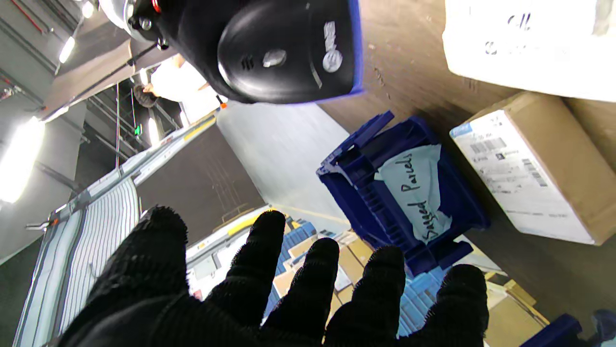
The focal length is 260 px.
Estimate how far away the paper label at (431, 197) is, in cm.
36.6
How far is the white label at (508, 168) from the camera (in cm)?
23.0
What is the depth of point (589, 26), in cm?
14.3
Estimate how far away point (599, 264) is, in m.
0.268
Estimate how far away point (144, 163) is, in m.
1.063
